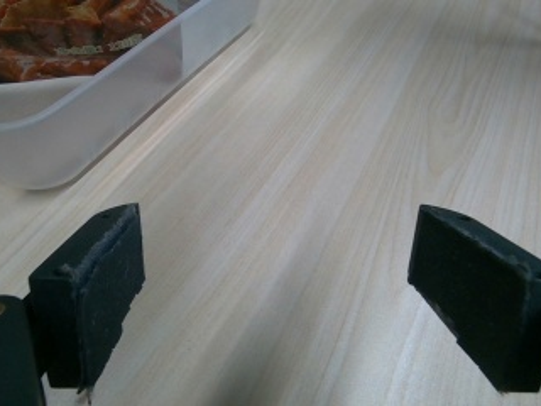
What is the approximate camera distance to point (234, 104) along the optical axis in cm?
22.6

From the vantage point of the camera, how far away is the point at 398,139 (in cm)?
22.8

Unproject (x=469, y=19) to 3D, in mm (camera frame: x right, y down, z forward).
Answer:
(173, -161, 332)

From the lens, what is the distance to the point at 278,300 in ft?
0.520

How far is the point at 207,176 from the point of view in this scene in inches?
7.49

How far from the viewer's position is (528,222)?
0.677 feet

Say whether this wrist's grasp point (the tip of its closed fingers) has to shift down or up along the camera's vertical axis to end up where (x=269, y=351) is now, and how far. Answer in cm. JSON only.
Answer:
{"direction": "down", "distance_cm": 5.1}

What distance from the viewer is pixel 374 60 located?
0.901 feet

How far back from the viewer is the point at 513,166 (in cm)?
23.0

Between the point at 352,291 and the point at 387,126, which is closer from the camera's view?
the point at 352,291

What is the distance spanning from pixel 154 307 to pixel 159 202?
52 mm

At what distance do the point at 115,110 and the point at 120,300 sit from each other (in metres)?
0.126

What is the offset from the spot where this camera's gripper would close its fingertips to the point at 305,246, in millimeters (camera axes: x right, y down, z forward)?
(14, 13, 62)

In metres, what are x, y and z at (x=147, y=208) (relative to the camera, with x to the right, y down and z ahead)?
(-0.059, 0.003, 0.174)

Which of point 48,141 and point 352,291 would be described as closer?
point 48,141

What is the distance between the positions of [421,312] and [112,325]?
0.141 m

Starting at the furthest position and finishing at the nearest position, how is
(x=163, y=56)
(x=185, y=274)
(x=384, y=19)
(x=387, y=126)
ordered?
(x=384, y=19) > (x=387, y=126) > (x=163, y=56) > (x=185, y=274)

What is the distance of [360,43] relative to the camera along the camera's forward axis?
286mm

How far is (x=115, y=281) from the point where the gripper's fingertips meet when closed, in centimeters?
5.6

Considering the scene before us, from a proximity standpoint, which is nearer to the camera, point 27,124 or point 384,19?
point 27,124

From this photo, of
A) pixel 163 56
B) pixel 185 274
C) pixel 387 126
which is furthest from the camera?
pixel 387 126

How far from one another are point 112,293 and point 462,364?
0.487 feet

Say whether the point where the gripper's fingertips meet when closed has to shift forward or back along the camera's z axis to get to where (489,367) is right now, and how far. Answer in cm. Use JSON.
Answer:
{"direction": "back", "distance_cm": 4.0}

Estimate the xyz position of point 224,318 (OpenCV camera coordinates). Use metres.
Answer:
(-0.019, 0.048, 0.150)

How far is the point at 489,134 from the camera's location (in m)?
0.244

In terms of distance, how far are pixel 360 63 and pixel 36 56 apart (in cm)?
20.8

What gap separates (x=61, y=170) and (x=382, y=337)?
15.9cm
